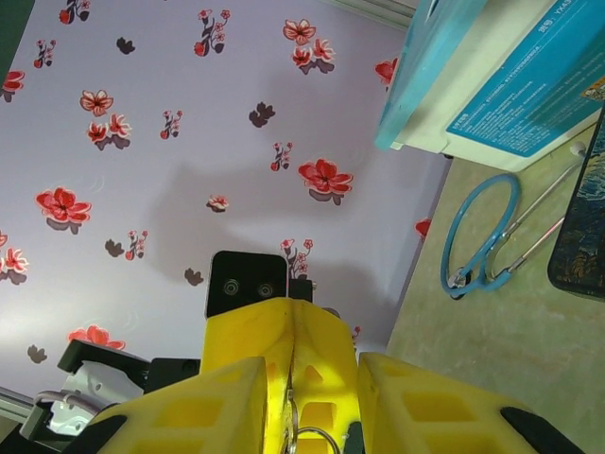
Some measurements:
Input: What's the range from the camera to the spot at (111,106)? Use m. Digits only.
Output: 0.780
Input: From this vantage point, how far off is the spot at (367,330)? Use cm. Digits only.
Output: 76.9
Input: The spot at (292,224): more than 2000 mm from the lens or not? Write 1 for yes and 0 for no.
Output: 0
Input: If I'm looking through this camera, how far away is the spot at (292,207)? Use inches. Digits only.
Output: 30.7
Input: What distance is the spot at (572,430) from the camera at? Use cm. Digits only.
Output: 25.9
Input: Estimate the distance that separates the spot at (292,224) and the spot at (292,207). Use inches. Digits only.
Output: 1.4
